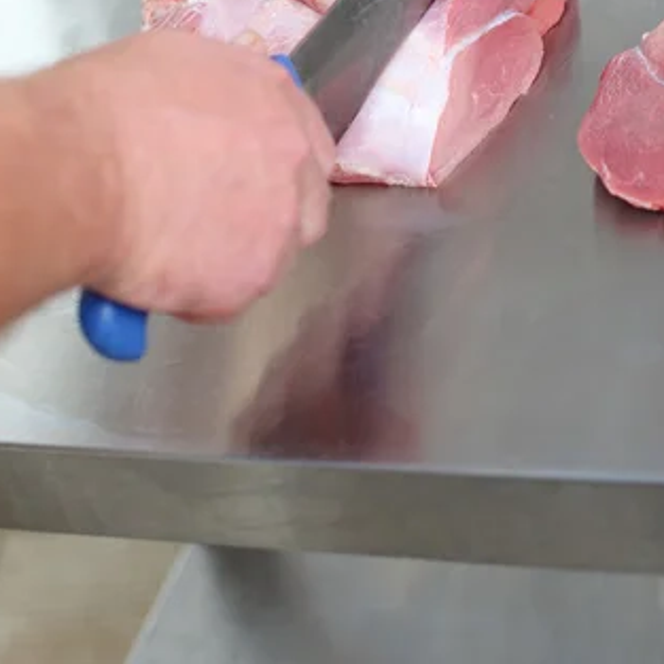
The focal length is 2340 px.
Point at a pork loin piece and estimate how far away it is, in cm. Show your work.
Pixel: (425, 66)
Endpoints: (145, 11), (539, 58)
Size in pixels = √((539 − 145)² + (58 − 11)²) = 397 px
True size ≈ 18.1 cm
Distance from the camera = focal length × true size / size in pixels = 2340 × 18.1 / 397 = 106.7 cm
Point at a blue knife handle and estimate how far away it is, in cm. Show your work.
Pixel: (126, 319)
Endpoints: (96, 351), (291, 62)
Size in pixels = √((291 − 96)² + (351 − 62)²) = 349 px
True size ≈ 12.9 cm
Distance from the camera = focal length × true size / size in pixels = 2340 × 12.9 / 349 = 86.5 cm
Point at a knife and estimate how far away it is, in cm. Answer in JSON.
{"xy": [376, 9], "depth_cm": 100.1}
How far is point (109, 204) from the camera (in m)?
0.85
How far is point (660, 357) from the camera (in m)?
0.90
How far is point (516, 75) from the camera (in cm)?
106.8
